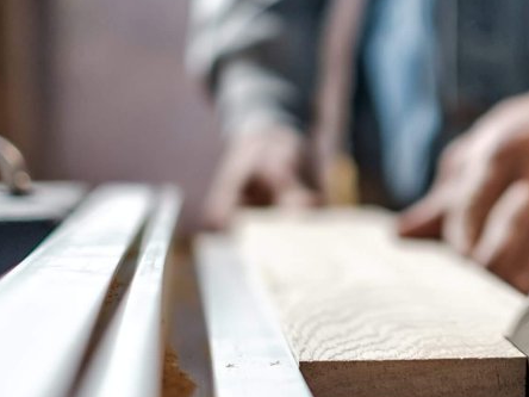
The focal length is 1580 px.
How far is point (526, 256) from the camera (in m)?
0.969
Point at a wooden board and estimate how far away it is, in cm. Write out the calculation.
Location: (385, 312)
Edge pixels: (237, 234), (523, 384)
Span in pixels = √((523 − 237)² + (384 − 234)²) = 323 px
Physical span ≈ 15.3 cm
Depth = focal length × physical span / span in pixels = 1580 × 15.3 / 323 = 74.8 cm
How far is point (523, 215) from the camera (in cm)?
95.7
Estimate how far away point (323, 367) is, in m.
0.640
